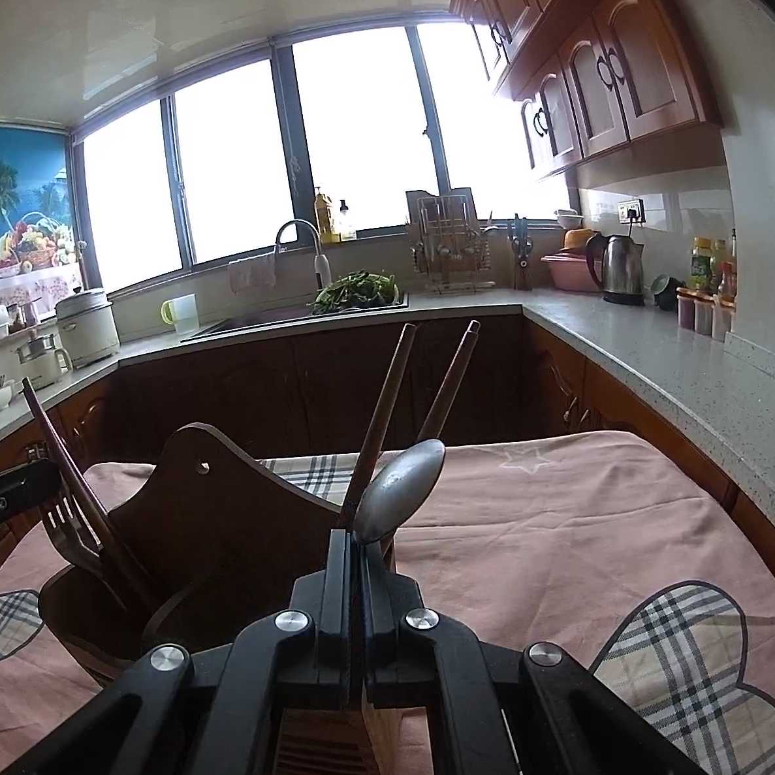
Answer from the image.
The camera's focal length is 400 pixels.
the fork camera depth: 0.148 meters
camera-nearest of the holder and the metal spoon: the metal spoon
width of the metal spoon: 0.016 meters
